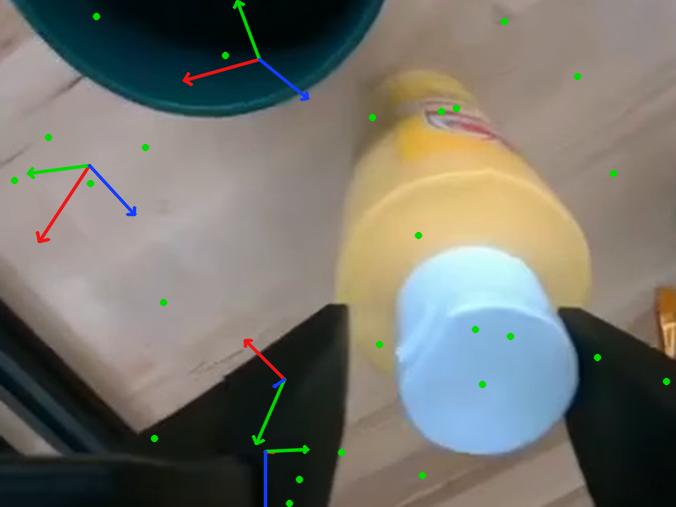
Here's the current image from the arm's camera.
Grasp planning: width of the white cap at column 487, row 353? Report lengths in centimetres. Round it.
3 cm
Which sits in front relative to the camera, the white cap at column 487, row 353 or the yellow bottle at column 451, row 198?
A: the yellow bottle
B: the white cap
B
